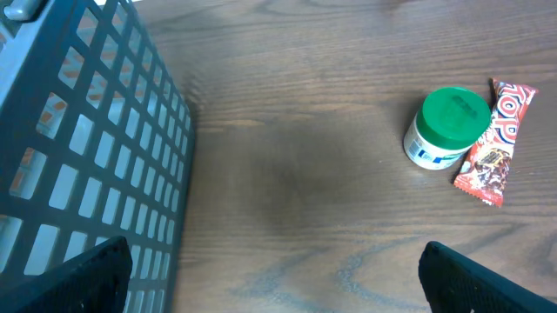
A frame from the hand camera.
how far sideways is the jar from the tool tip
Right by 17.5 centimetres
